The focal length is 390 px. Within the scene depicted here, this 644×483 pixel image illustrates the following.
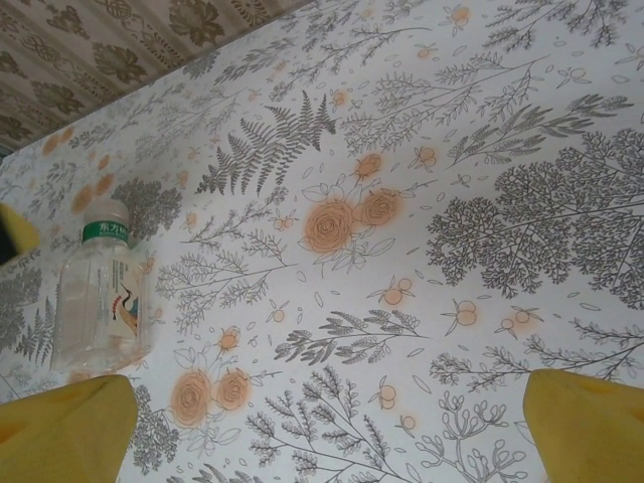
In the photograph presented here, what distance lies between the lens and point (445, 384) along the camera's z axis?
226mm

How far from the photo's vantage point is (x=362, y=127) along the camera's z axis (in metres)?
0.323

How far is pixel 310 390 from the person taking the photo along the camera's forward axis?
0.262m

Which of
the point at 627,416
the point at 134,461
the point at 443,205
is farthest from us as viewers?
the point at 134,461

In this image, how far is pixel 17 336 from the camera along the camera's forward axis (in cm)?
45.2

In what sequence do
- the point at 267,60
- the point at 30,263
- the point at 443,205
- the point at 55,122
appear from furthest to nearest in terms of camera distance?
the point at 55,122 → the point at 30,263 → the point at 267,60 → the point at 443,205

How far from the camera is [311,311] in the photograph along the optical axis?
0.284 m

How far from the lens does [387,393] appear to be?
239 mm

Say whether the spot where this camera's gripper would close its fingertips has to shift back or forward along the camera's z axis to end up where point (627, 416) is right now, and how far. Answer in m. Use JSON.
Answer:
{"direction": "back", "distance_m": 0.026}

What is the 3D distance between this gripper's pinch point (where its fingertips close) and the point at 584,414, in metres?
0.052

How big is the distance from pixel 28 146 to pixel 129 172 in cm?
31.4

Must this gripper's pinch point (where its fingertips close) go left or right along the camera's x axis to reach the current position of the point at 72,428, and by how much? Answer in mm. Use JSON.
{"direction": "left", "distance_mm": 48}

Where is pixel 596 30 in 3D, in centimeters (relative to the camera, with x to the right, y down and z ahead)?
(18.1, -14.0, 25.9)

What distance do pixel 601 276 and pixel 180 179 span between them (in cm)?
37.2

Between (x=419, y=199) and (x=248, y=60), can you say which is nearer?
(x=419, y=199)

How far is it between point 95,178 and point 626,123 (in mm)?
542

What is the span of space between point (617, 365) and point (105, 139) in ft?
1.914

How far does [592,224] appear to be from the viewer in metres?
0.220

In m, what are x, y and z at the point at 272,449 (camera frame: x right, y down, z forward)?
(-0.035, 0.139, 0.260)

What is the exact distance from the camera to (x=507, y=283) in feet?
0.753

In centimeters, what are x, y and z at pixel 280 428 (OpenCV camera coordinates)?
(-3.0, 12.6, 26.3)

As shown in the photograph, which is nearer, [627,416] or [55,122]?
[627,416]

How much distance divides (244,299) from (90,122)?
0.429m

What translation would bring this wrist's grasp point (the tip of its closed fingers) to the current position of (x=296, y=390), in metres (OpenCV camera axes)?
(-0.021, 0.066, 0.174)

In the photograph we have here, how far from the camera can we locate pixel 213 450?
280 mm

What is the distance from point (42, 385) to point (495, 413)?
16.87 inches

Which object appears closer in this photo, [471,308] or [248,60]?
[471,308]
